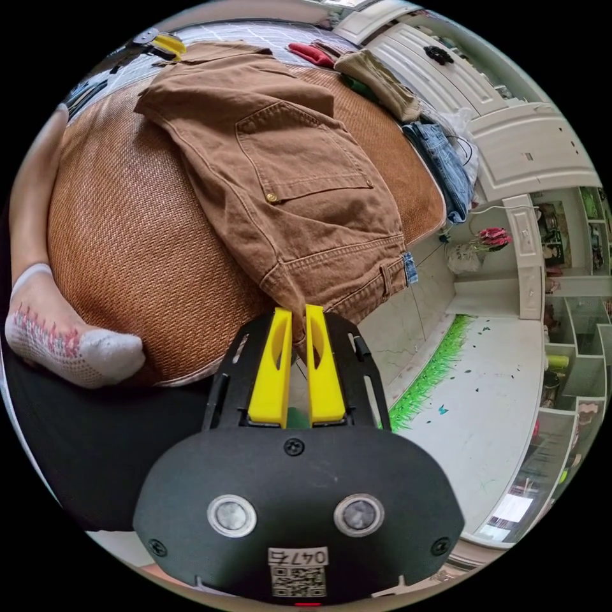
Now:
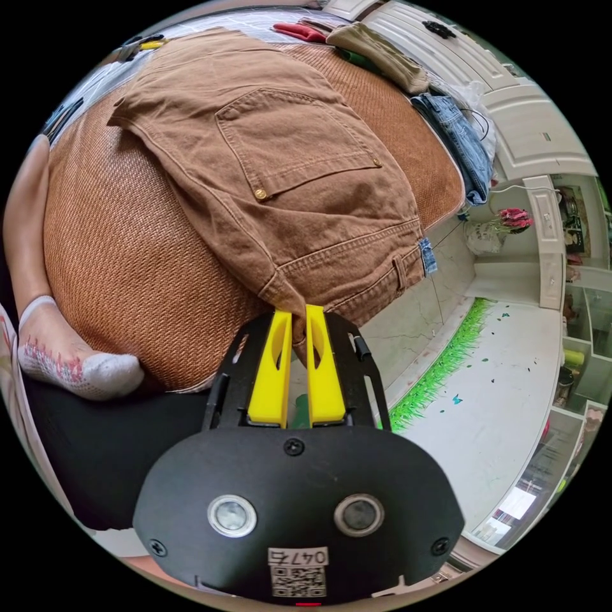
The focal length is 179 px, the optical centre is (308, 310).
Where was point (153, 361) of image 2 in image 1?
[157, 340]
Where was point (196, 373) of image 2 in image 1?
[201, 356]
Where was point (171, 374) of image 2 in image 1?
[174, 355]
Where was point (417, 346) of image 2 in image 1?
[400, 361]
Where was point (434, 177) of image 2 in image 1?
[418, 198]
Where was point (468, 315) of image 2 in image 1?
[449, 331]
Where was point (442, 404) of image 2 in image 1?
[428, 415]
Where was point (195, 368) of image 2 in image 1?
[200, 350]
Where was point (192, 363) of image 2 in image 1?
[198, 345]
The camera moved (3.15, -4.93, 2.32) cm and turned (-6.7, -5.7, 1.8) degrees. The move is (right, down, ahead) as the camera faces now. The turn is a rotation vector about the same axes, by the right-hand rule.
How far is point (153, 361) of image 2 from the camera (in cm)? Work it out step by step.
Match in image 1: (157, 340)
Lens distortion: too large to triangulate
Depth by eye ≈ 18.9 cm
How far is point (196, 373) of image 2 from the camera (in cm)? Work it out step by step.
Match in image 1: (201, 356)
Lens distortion: too large to triangulate
Depth by eye ≈ 20.7 cm
